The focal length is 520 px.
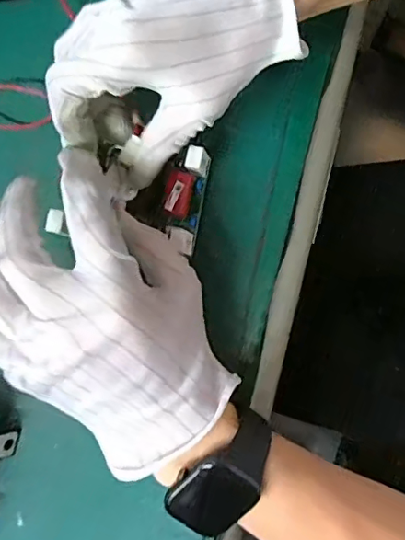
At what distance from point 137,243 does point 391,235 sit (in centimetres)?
34.8

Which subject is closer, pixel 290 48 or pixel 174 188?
pixel 290 48

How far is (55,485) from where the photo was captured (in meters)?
0.359

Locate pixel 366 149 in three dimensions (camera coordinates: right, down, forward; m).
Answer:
(0.408, -0.300, 1.218)

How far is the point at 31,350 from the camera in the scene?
0.886 ft

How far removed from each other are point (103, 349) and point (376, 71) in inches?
38.94

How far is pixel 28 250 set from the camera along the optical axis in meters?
0.257

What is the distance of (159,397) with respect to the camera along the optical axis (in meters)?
0.284

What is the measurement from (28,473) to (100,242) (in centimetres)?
17.9

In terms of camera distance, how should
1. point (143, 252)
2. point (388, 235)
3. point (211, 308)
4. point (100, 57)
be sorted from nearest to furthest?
point (100, 57) < point (143, 252) < point (211, 308) < point (388, 235)

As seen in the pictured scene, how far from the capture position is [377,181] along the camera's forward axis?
55.0cm

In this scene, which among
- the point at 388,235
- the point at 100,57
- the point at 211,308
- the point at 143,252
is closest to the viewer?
the point at 100,57

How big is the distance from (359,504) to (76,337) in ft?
0.603

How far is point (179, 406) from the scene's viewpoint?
290mm

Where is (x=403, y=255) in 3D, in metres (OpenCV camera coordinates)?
(0.218, -0.016, 0.537)

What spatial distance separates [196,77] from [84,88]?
0.182 ft

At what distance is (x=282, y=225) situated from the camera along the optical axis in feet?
1.126

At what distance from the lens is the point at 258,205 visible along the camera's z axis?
344mm

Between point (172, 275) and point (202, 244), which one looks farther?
point (202, 244)

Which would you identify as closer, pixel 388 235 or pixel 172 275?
pixel 172 275

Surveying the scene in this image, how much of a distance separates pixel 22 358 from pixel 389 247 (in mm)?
399

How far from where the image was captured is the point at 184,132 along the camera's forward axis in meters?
0.287

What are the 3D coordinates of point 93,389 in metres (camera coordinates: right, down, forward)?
(-0.051, 0.057, 0.277)
